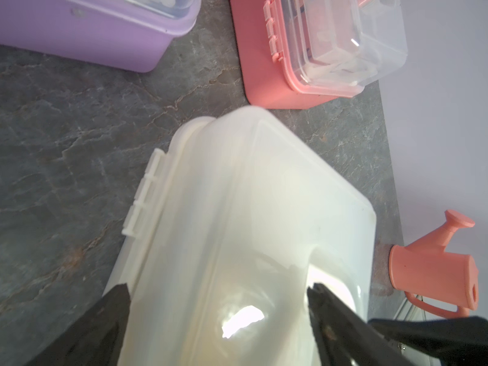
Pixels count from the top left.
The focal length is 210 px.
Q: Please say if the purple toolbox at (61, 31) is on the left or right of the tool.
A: Left, judging by the image.
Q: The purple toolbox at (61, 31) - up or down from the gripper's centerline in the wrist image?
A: Up, in the camera frame.
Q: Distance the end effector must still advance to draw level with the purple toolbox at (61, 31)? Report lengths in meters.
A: Around 0.096 meters to go.
